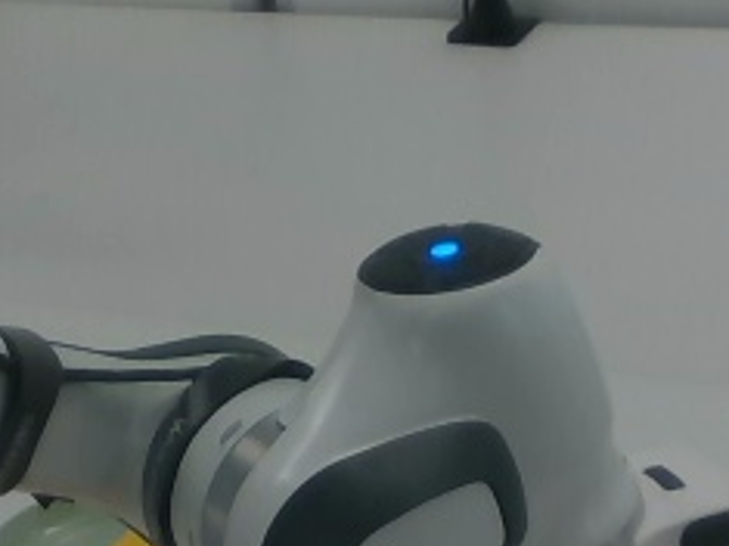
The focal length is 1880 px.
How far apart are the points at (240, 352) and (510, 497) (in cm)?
13.8
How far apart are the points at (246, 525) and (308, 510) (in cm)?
2.7
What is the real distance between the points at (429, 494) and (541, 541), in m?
0.08
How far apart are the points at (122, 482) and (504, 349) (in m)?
0.17
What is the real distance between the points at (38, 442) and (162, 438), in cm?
5.0
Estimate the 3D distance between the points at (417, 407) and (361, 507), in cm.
4.5
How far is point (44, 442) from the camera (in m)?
0.74
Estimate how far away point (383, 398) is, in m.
0.69
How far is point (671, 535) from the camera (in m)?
0.77
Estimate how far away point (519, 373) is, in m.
0.70
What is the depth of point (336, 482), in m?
0.68
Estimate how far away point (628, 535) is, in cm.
75.4
